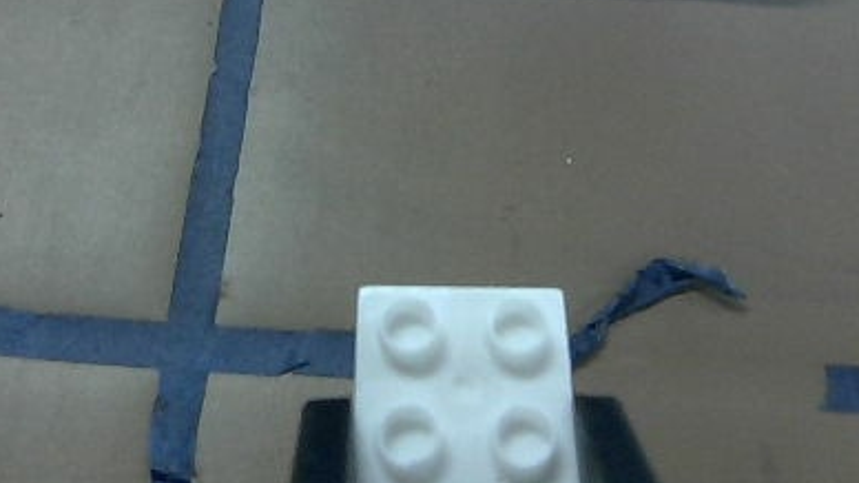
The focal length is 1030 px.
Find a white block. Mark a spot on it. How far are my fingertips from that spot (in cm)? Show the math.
Where the fingertips would meet: at (461, 464), depth ≈ 16.0 cm
White block: at (461, 408), depth ≈ 14.9 cm
Forward = object depth - fingertip depth = 14.9 - 16.0 = -1.1 cm
Right of the fingertips ≈ -0.1 cm
Down from the fingertips ≈ -1.2 cm
Straight-line distance = √(forward² + right² + down²) = √((-1.1)² + (-0.1)² + (-1.2)²) = 1.6 cm
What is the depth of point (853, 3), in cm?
27.8
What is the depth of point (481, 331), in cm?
15.5
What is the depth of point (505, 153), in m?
0.246
